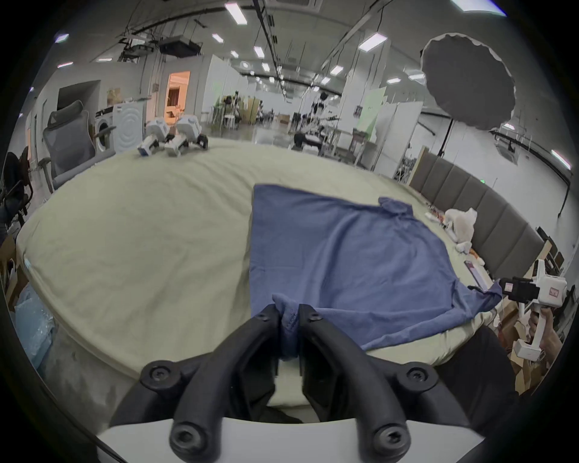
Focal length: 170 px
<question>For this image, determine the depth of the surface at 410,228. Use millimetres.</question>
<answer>469</answer>
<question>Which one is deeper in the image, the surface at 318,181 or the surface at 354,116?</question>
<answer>surface at 354,116</answer>
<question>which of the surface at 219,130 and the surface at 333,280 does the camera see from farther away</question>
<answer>surface at 219,130</answer>
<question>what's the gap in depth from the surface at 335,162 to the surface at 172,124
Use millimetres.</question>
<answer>3223</answer>
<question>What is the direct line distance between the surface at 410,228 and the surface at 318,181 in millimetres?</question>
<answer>368</answer>
